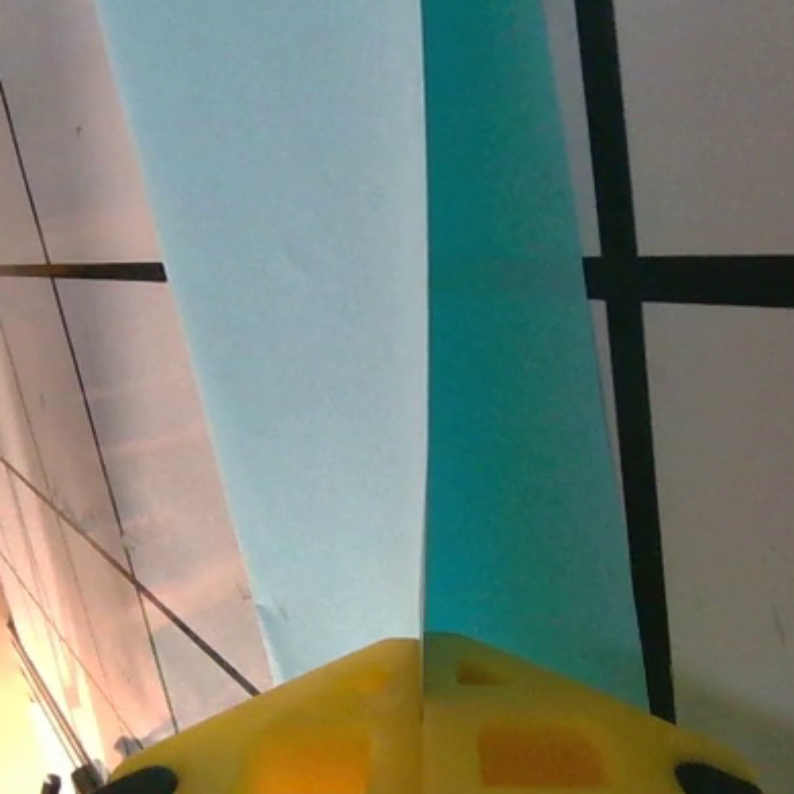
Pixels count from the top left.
Operator: Should the end effector go left or right so it's aligned with the paper at pixel (x=298, y=253)?
Robot: Confirmed: left.
Operator: What distance along the pointing axis separates the jaws from the paper at pixel (x=298, y=253), in mm?
Robot: Around 41 mm to go.
